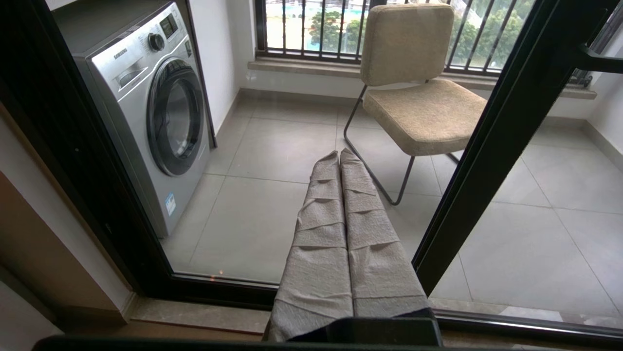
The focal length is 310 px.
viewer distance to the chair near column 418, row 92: 1.7 metres
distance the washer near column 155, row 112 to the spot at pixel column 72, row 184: 0.4 metres
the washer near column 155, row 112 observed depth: 1.1 metres
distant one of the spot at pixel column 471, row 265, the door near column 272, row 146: the door near column 272, row 146
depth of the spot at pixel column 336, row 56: 2.1 metres
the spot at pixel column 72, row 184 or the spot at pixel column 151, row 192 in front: the spot at pixel column 72, row 184
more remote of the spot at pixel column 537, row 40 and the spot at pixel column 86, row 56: the spot at pixel column 86, row 56
